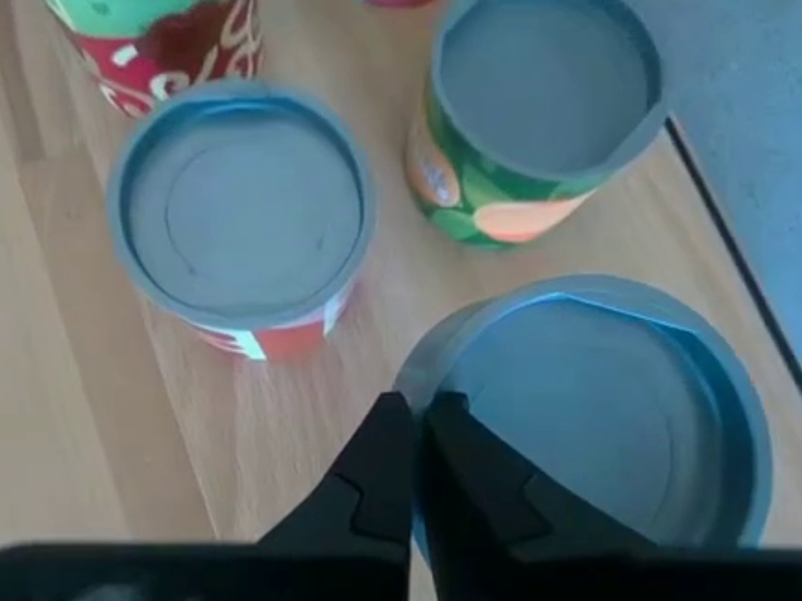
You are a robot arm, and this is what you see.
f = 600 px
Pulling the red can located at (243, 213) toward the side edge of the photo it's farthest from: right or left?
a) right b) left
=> a
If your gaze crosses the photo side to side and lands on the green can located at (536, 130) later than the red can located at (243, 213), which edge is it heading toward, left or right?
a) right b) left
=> a
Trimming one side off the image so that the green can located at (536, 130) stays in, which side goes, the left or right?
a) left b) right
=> a
